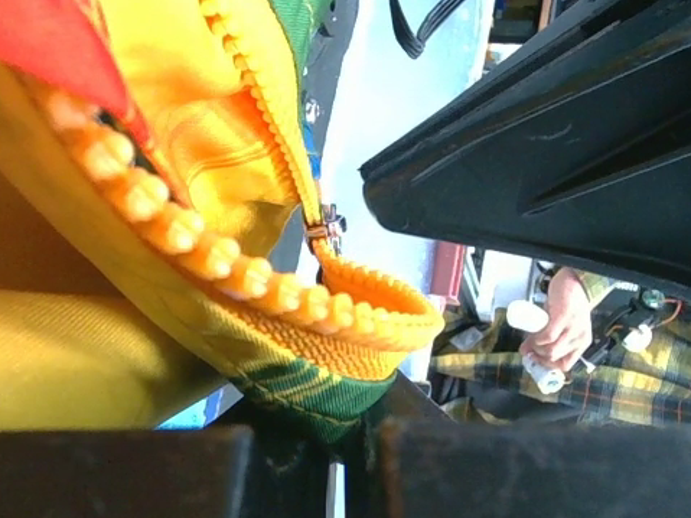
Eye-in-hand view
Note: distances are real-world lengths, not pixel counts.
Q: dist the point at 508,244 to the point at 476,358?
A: They're about 95cm apart.
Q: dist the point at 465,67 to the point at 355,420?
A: They're about 60cm apart.
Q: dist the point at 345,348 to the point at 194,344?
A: They're about 2cm apart.
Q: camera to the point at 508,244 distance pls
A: It's about 14cm away.
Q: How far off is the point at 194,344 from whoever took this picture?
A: 8cm or so.
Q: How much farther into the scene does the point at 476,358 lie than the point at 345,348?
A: 97cm.
